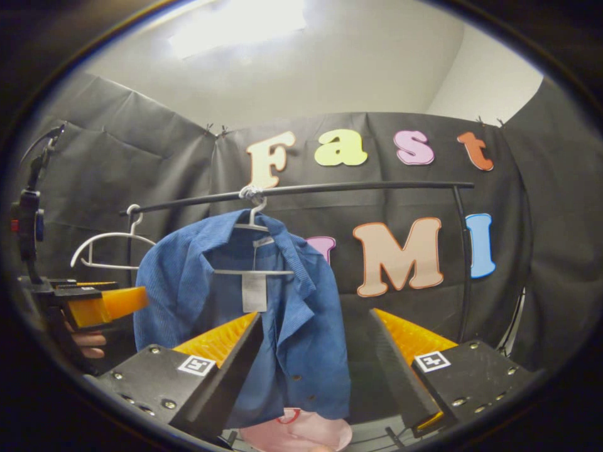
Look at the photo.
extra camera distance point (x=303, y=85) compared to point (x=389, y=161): 69.9cm
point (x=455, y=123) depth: 76.1cm
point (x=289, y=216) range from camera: 81.8cm
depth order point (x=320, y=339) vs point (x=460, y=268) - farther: point (x=460, y=268)
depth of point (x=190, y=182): 84.8cm
